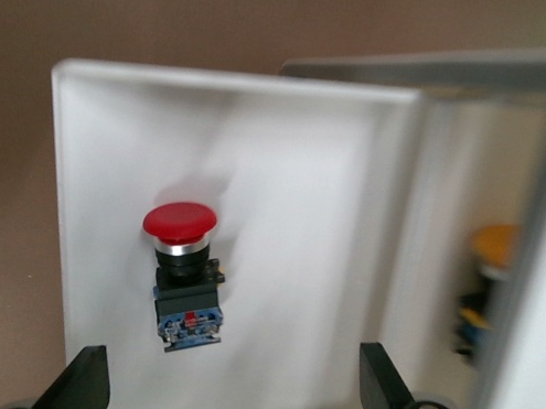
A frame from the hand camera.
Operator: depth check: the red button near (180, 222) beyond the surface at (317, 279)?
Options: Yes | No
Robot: No
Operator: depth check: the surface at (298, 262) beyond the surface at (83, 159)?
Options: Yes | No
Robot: Yes
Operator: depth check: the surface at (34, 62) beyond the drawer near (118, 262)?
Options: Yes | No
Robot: Yes
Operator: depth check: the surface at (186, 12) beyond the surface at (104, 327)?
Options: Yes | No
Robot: Yes
